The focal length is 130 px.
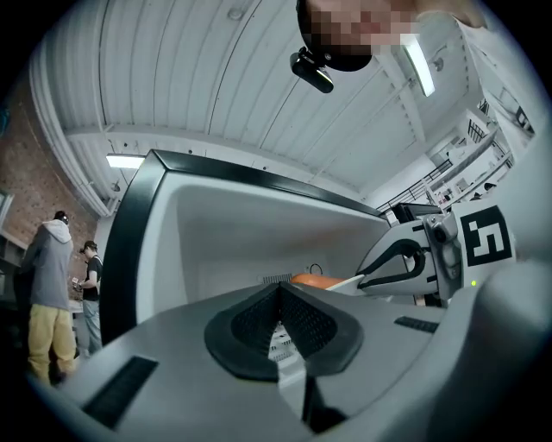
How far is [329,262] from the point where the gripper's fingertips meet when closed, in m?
0.29

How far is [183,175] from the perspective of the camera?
72mm

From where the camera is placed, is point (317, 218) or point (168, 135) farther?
point (168, 135)

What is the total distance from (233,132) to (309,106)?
1.02 meters

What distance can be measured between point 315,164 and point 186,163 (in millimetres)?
2477

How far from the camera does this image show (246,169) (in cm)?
10.1

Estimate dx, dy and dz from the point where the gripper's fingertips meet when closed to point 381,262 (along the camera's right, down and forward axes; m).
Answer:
(0.130, 0.003, 0.031)

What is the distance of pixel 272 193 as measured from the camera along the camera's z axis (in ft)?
0.35

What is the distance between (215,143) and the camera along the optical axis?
1388mm

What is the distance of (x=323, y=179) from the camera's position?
237.9 centimetres

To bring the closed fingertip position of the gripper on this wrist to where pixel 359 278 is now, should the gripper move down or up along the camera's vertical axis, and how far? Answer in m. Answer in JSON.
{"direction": "down", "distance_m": 0.023}

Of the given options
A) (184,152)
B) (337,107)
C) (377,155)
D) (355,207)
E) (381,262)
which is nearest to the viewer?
(381,262)

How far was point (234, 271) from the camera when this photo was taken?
0.23m

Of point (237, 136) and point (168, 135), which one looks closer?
point (168, 135)

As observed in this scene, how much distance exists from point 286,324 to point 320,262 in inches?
11.30

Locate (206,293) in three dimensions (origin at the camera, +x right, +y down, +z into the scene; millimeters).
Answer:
(-122, 125, 191)

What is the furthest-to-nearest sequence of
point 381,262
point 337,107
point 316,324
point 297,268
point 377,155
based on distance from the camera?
point 377,155
point 337,107
point 297,268
point 381,262
point 316,324

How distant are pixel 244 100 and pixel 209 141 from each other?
0.64 meters

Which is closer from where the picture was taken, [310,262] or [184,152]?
[310,262]

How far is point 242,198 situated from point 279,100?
175.6cm

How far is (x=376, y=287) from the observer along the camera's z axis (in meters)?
0.13

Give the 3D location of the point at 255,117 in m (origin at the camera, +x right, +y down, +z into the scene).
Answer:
(-0.267, -1.263, 1.346)

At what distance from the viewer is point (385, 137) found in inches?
67.60

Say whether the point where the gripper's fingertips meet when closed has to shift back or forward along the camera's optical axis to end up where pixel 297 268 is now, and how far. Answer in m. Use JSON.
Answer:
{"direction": "forward", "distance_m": 0.195}

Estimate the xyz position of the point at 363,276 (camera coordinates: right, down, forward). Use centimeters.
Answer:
(11.5, 7.5, 14.8)

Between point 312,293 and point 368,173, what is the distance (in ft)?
11.46

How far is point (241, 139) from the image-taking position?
1.58 meters
